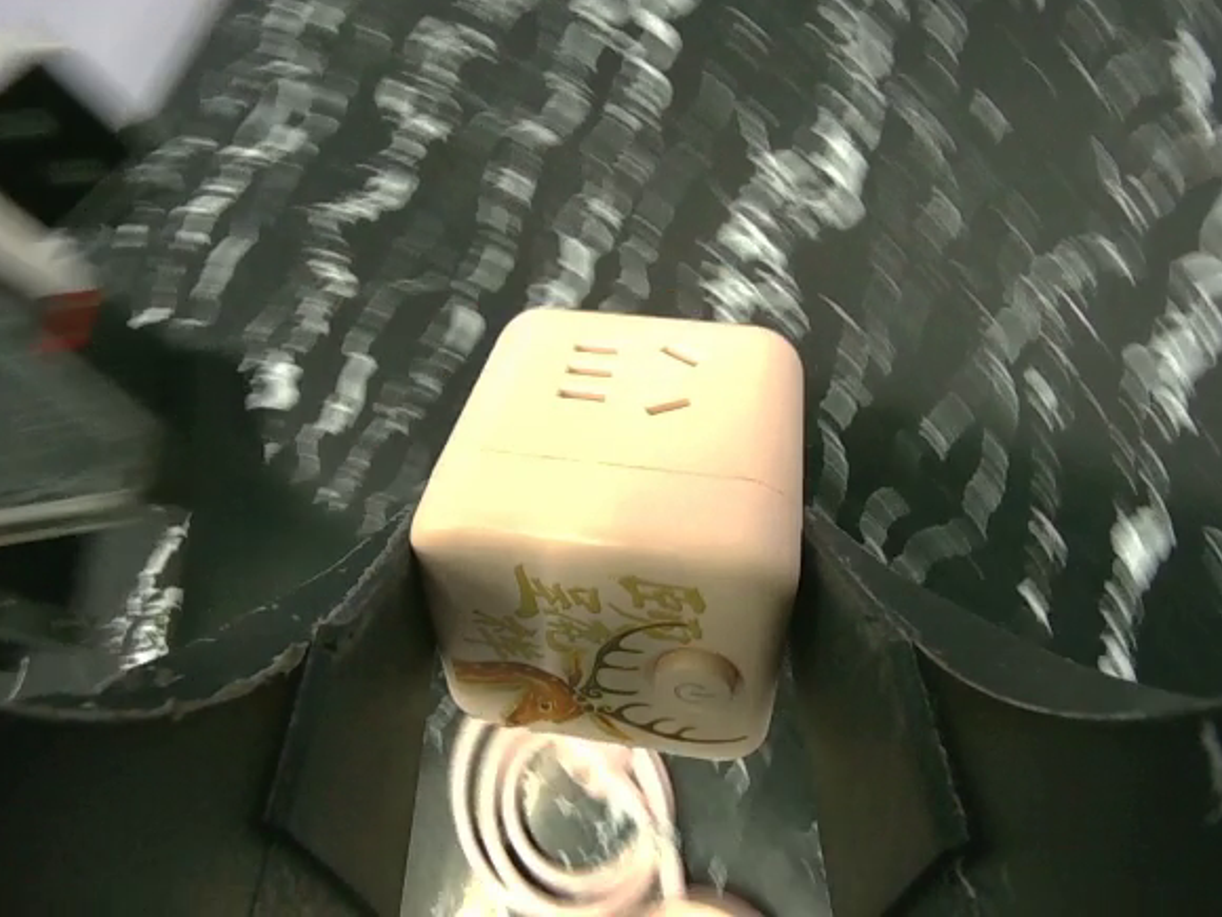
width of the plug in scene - 5 cm
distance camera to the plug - 11 cm
